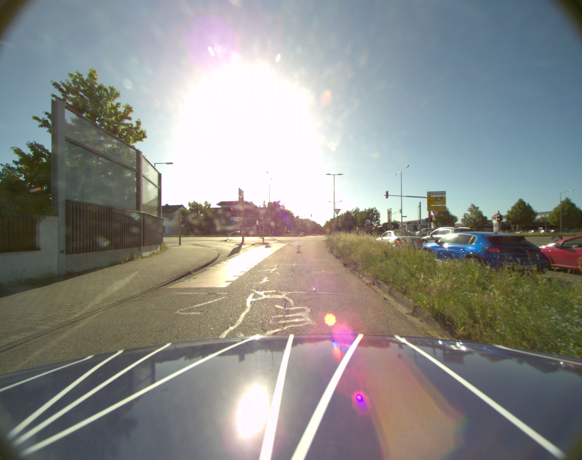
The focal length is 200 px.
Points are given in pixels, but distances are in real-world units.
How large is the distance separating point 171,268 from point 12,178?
5.35 metres

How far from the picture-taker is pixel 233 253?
50.1ft

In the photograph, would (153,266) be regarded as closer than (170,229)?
Yes

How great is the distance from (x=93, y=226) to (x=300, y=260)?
8.88m

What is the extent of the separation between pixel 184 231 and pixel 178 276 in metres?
65.3

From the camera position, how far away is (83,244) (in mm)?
7145

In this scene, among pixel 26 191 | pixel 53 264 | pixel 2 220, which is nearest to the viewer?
pixel 2 220

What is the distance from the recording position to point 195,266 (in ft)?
30.5

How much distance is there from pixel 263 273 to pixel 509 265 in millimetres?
7665

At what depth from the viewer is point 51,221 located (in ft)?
20.3

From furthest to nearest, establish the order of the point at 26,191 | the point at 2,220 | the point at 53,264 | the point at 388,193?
the point at 388,193
the point at 26,191
the point at 53,264
the point at 2,220

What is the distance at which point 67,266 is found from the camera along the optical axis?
6678 millimetres

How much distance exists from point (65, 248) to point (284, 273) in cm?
717

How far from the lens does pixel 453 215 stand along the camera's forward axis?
5602 centimetres

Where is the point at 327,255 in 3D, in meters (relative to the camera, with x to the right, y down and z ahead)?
(2.27, 1.45, 12.95)

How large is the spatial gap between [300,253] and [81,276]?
1075cm

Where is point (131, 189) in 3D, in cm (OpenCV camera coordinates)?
(-782, -210, 997)

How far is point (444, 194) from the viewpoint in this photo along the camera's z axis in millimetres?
23483

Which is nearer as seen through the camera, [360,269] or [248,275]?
[360,269]

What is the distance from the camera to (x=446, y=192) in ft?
77.0

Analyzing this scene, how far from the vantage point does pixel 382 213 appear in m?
75.9

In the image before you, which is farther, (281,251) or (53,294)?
(281,251)

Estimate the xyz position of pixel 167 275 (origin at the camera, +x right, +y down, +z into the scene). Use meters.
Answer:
(-4.66, 1.59, 7.61)
